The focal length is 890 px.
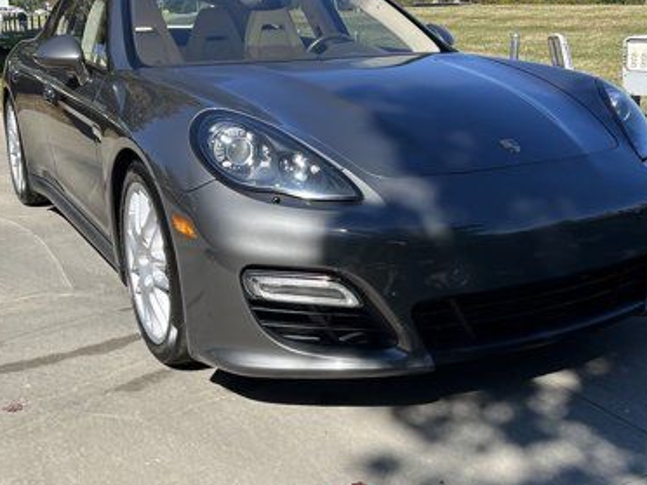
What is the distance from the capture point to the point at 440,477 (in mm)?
2546

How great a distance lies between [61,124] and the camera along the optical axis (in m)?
4.32

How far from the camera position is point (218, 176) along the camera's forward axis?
8.92 feet

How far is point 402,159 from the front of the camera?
2.76m

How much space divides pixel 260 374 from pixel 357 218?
22.4 inches

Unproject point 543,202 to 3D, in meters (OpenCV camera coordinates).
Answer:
(0.67, -0.12, 2.71)

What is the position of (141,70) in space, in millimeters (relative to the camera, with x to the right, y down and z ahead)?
(-718, -682, 3542)

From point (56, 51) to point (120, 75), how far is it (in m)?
0.51

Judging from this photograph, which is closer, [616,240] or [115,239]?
[616,240]

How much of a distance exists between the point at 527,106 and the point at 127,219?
155cm

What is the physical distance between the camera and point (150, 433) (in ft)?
9.35

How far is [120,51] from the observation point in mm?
3733

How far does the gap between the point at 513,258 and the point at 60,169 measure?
109 inches

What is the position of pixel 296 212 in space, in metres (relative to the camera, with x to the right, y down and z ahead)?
(-0.08, -0.09, 2.59)

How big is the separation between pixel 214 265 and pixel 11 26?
44322 millimetres

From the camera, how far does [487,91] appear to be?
332 cm

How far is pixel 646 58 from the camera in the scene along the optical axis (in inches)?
222

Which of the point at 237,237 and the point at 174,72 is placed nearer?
the point at 237,237

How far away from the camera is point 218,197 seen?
268 centimetres

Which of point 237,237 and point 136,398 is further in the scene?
point 136,398

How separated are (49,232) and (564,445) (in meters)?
3.57
